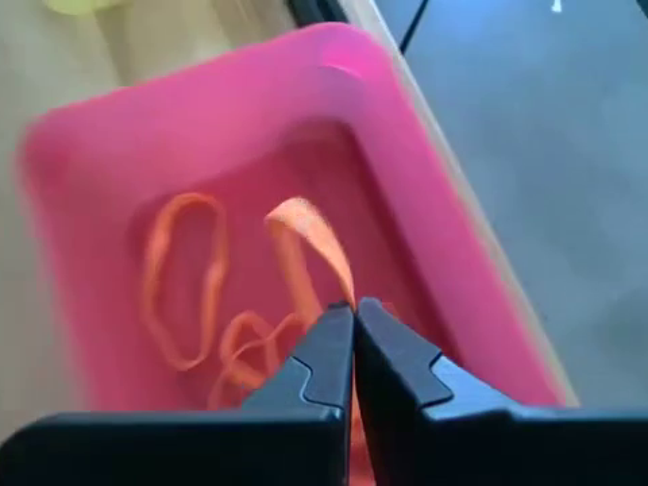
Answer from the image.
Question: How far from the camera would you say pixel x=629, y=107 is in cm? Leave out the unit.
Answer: 124

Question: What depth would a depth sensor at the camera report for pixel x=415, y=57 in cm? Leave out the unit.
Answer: 123

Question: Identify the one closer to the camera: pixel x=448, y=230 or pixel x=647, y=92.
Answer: pixel x=448, y=230

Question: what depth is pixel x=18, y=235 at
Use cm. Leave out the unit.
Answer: 19

